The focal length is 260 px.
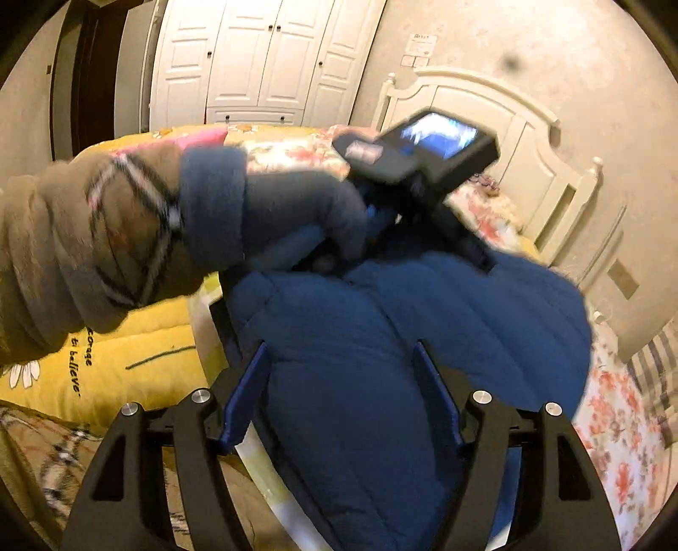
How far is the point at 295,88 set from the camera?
5.240ft

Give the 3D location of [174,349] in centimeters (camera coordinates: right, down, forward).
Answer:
(-24.9, 10.3, 32.4)

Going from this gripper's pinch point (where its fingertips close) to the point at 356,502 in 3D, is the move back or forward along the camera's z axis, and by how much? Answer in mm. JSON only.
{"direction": "back", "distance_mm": 64}

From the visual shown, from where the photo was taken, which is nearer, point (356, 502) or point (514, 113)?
point (356, 502)

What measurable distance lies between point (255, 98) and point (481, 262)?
203.2cm

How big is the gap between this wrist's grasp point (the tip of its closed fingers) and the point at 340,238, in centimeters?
7.5

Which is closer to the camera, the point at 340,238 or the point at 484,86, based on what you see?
the point at 340,238

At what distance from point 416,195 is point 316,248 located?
7.7cm

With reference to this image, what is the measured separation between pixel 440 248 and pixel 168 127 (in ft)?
6.78

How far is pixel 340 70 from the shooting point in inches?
63.26

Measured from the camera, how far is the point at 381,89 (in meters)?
1.54

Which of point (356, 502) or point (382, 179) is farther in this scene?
point (382, 179)

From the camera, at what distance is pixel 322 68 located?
1.55 metres

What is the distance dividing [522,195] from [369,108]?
4.597 feet

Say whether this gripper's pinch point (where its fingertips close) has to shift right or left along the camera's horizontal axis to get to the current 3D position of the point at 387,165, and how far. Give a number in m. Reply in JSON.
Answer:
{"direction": "right", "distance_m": 0.028}

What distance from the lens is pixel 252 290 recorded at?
0.15 metres

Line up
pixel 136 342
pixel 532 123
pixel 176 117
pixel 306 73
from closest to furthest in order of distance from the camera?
1. pixel 136 342
2. pixel 532 123
3. pixel 176 117
4. pixel 306 73

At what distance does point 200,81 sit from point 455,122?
195.4 centimetres

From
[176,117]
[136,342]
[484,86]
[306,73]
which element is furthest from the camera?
[306,73]

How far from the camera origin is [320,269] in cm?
17.8

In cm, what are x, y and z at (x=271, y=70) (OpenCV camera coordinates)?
(-51.0, -153.9, 140.8)

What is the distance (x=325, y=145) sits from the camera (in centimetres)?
49.4

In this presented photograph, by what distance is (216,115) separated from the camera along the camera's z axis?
148.0 cm

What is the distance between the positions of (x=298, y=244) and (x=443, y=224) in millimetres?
107

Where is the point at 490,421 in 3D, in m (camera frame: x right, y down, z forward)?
(0.043, 0.041, 0.058)

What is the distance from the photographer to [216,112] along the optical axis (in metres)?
1.46

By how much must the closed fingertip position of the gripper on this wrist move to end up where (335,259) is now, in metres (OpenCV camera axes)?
(-0.005, -0.051, 0.052)
